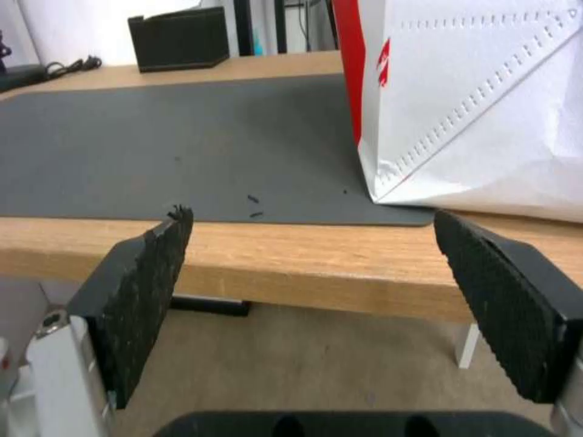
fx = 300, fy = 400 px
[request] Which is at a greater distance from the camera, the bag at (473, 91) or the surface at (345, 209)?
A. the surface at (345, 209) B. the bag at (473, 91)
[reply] A
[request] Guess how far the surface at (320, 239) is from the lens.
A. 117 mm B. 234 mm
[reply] B
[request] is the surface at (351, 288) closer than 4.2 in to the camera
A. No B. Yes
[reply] A
